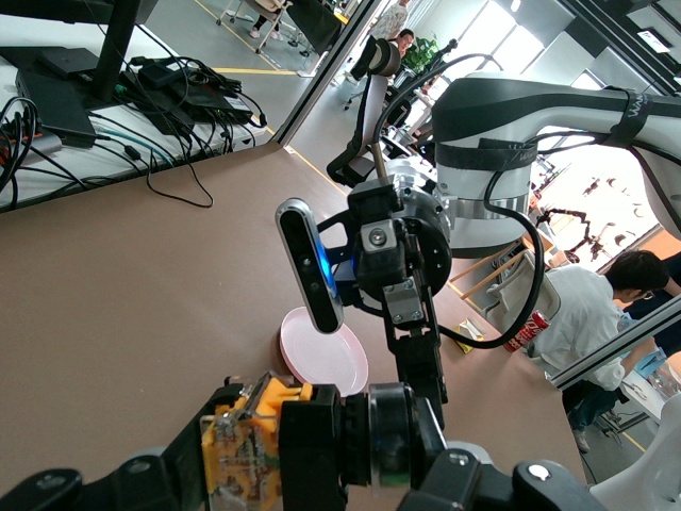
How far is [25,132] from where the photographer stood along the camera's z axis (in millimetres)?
634

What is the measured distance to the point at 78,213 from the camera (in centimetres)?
62.9

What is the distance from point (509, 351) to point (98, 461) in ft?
3.895

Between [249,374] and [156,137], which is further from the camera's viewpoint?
[156,137]

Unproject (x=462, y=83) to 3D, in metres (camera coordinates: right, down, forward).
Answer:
(0.109, -0.162, 0.376)

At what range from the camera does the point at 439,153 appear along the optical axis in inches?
15.95

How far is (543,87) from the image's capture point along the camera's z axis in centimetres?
36.2

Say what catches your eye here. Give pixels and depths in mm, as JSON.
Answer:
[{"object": "switch", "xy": [248, 444], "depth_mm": 125}]

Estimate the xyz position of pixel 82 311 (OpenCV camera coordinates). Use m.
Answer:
(-0.334, 0.065, 0.522)

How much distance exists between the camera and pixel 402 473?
0.399 ft

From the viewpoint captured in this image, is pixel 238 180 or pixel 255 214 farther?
pixel 238 180

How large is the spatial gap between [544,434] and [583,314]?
1082 millimetres

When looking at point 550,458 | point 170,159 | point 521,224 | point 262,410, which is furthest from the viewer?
point 550,458

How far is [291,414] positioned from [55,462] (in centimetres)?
40.7

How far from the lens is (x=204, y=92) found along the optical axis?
1.108 m

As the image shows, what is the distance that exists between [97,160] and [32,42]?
0.356 meters

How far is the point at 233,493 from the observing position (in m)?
0.126

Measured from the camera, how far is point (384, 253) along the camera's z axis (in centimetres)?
31.6
